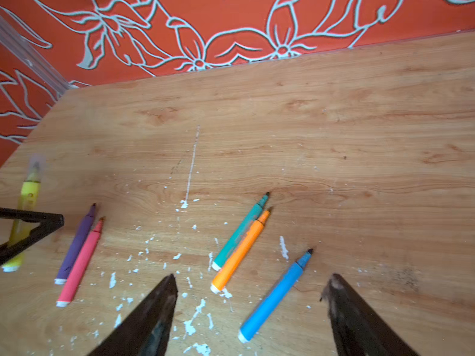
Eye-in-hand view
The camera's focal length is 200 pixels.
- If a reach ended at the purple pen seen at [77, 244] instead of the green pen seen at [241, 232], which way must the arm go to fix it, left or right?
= right
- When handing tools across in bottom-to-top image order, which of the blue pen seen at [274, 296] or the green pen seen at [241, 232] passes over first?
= the blue pen
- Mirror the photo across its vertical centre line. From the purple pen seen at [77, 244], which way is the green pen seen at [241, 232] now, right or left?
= left
